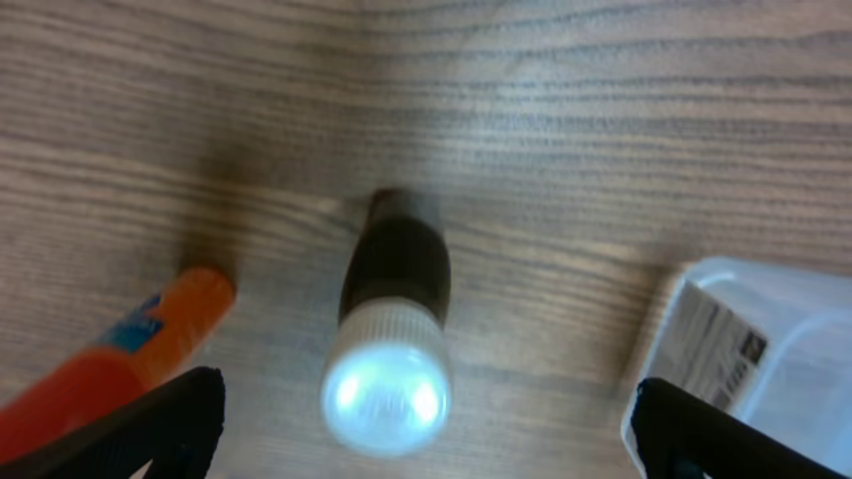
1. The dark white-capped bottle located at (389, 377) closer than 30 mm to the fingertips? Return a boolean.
true
